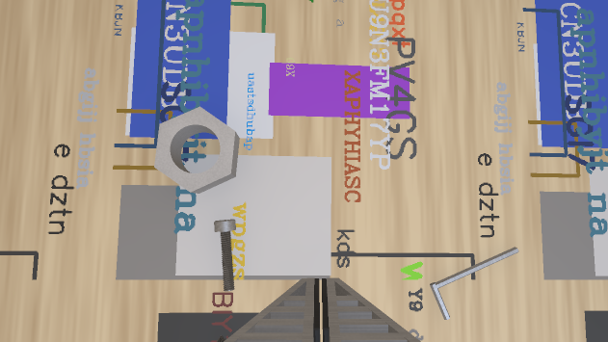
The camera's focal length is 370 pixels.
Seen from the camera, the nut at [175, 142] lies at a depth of 16 centimetres.
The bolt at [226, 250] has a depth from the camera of 16 centimetres.
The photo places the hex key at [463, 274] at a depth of 17 centimetres.
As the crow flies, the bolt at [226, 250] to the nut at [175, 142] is 5 centimetres.
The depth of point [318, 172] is 18 centimetres.
